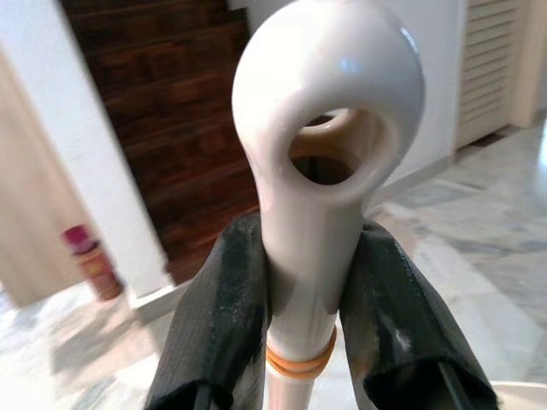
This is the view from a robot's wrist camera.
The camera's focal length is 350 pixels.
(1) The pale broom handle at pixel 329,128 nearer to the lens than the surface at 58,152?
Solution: yes
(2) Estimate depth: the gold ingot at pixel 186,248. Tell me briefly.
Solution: The camera can't see the gold ingot from here.
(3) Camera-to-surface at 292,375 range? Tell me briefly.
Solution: The depth is 11.0 centimetres.
